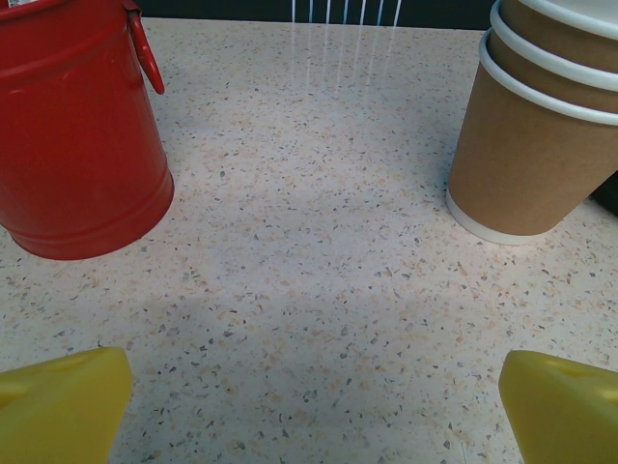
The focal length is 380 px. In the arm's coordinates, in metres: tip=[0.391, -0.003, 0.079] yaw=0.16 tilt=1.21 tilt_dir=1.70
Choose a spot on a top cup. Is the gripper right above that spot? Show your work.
Top cup: at (577, 31)
Where the gripper would land: (303, 439)
Gap right in the image ≈ 0.084 m
Gap up in the image ≈ 0.096 m
Image right, in the arm's axes = (cos(yaw), sin(yaw)) = (cos(0.16), sin(0.16)) = (0.987, 0.159)
Image up, in the arm's axes = (-sin(yaw), cos(yaw)) = (-0.159, 0.987)
Move = gap right × image right + gap up × image up = 0.084 × (0.987, 0.159) + 0.096 × (-0.159, 0.987) = (0.068, 0.108) m
Target = tip + move = (0.391, -0.003) + (0.068, 0.108) = (0.459, 0.105) m
Distance to move = √(0.068² + 0.108²) = 0.128 m
Lined up (within 0.02 m)? 0.128 ≥ 0.02, so no
